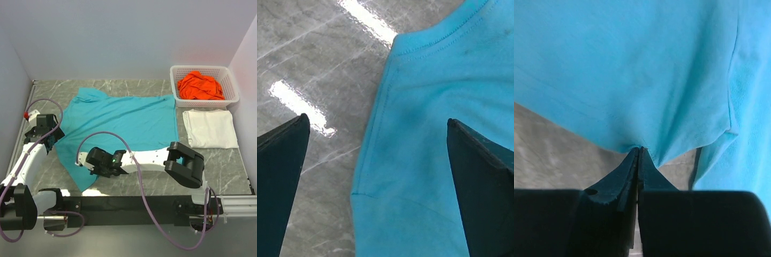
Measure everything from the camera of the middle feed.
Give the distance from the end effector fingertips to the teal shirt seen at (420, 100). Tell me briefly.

The distance separating the teal shirt seen at (420, 100) from the fingertips is 94 mm.

